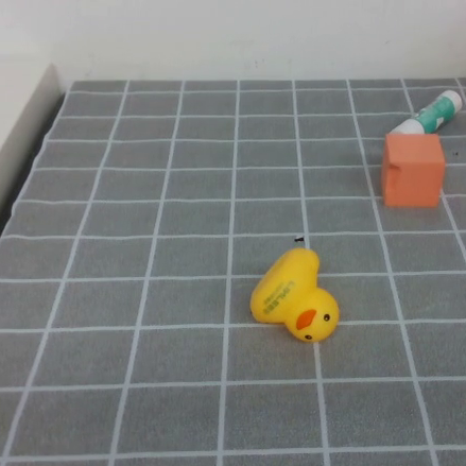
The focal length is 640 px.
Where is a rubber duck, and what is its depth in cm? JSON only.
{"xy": [287, 297], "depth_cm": 33.2}
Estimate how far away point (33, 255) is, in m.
0.402
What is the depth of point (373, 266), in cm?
39.6
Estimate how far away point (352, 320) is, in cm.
36.2
